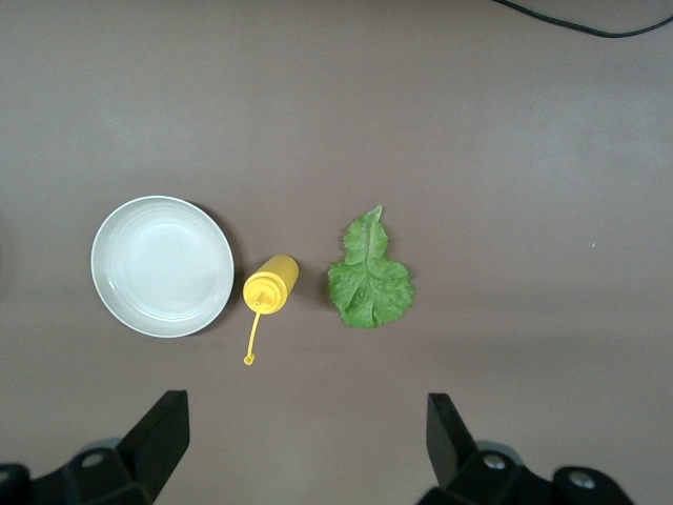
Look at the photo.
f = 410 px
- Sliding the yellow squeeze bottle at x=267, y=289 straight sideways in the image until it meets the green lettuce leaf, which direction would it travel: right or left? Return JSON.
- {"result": "right"}
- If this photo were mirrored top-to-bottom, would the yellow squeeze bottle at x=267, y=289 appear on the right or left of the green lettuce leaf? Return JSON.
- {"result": "left"}
